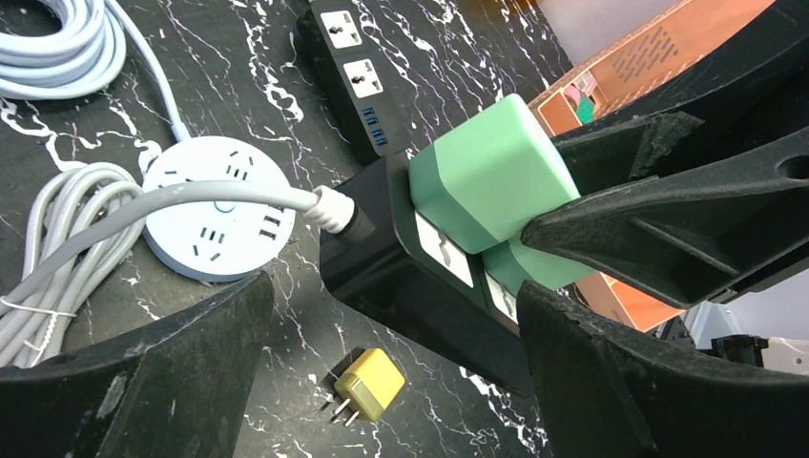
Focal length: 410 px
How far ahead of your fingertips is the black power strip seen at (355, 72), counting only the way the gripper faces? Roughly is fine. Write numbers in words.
twenty-eight centimetres
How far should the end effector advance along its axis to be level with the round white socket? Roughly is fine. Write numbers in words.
ten centimetres
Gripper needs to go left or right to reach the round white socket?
left
